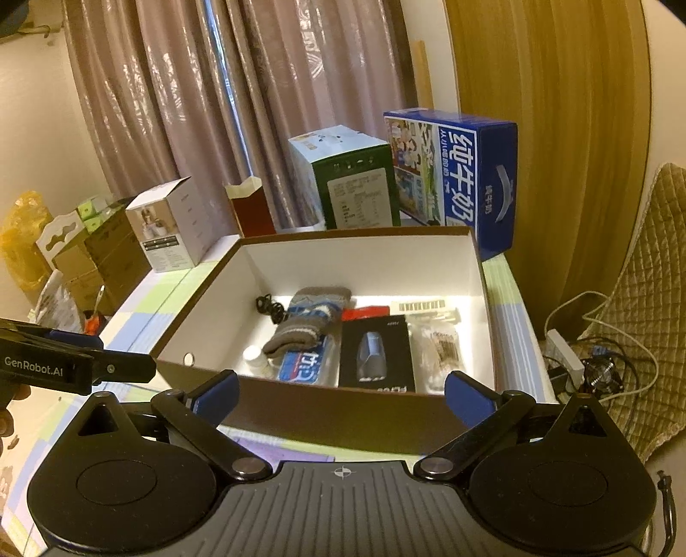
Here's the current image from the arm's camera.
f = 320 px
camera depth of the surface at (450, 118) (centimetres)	43.3
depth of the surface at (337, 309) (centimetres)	43.7
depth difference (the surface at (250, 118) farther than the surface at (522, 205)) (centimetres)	66.5
